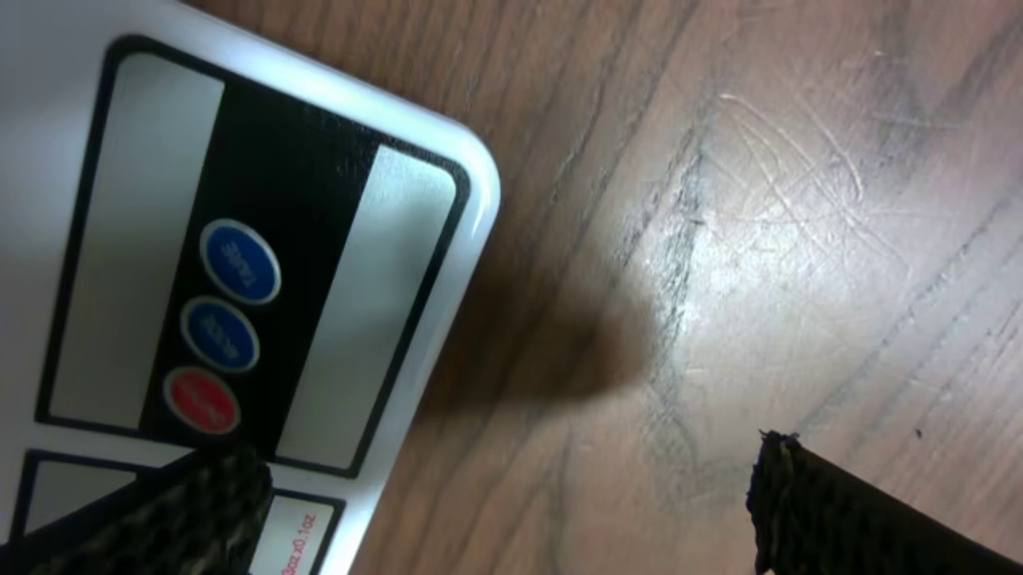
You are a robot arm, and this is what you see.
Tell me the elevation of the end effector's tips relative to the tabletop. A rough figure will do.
3 cm

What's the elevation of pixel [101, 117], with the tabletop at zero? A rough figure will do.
2 cm

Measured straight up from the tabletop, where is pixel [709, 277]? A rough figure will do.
0 cm

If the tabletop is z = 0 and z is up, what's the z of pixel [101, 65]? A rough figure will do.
2 cm

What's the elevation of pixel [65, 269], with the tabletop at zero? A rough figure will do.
2 cm

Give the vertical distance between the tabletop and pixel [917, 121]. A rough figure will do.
0 cm

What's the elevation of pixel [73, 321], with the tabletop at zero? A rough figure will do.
2 cm

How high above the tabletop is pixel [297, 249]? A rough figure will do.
2 cm

